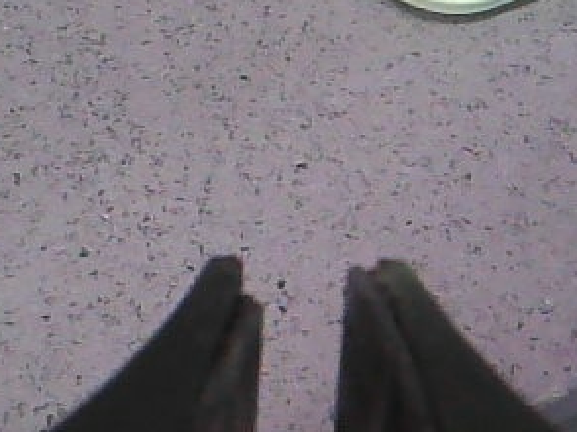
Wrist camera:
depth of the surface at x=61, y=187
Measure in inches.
approximately 12.2 in
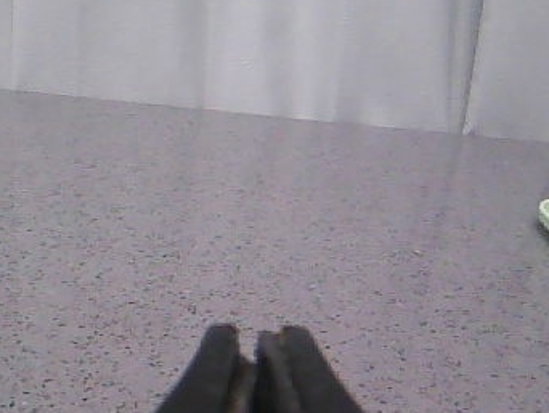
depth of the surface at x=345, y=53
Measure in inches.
approximately 29.8 in
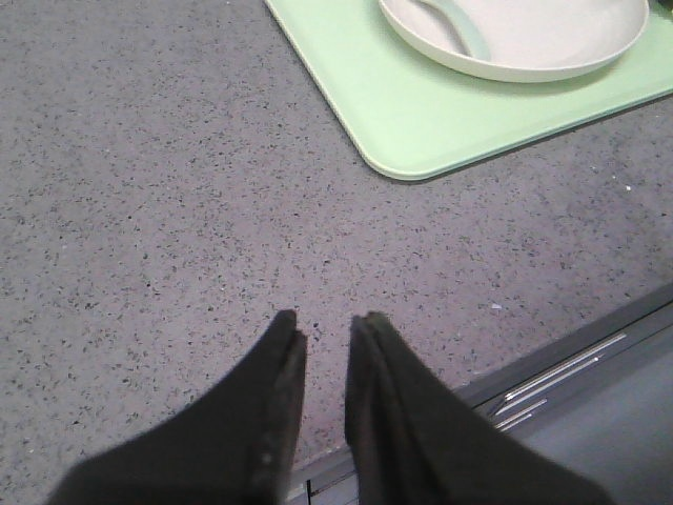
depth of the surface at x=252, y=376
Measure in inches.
approximately 3.4 in
